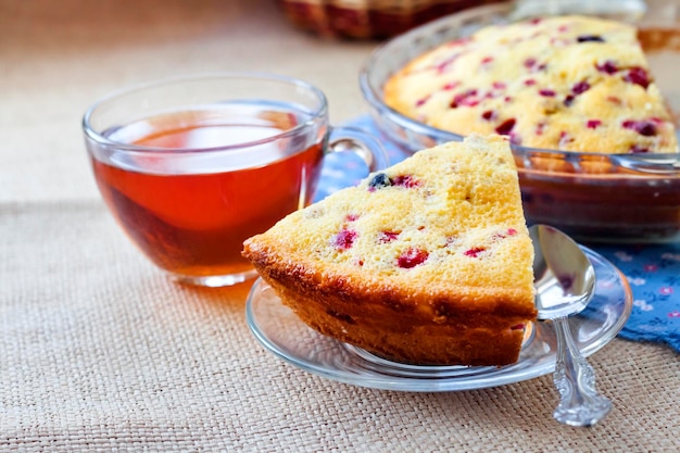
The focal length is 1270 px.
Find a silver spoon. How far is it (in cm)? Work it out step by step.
Position in the image: (559, 303)
Opposite edges: (551, 227), (583, 425)
Size in pixels = sqrt((583 - 551)^2 + (425 - 227)^2) = 201 px
Actual size: about 7.4 cm
Depth = focal length * actual size / size in pixels = 1270 * 7.4 / 201 = 46.8 cm
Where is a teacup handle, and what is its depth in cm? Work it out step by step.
Position in the image: (359, 146)
Opposite edges: (330, 131), (389, 162)
Size in pixels = sqrt((389 - 330)^2 + (162 - 131)^2) = 67 px
Actual size: about 2.8 cm
Depth = focal length * actual size / size in pixels = 1270 * 2.8 / 67 = 53.1 cm
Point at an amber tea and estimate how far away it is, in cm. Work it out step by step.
Position in the image: (212, 186)
Opposite edges: (114, 214), (320, 147)
Size in pixels = sqrt((320 - 114)^2 + (214 - 147)^2) = 217 px
Actual size: about 8.8 cm
Depth = focal length * actual size / size in pixels = 1270 * 8.8 / 217 = 51.5 cm
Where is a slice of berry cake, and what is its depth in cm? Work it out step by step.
Position in the image: (413, 260)
Opposite edges: (261, 273), (532, 249)
Size in pixels = sqrt((532 - 261)^2 + (273 - 249)^2) = 272 px
Actual size: about 9.6 cm
Depth = focal length * actual size / size in pixels = 1270 * 9.6 / 272 = 44.8 cm
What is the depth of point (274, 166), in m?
0.509
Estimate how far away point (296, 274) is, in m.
0.442
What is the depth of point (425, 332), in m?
0.430
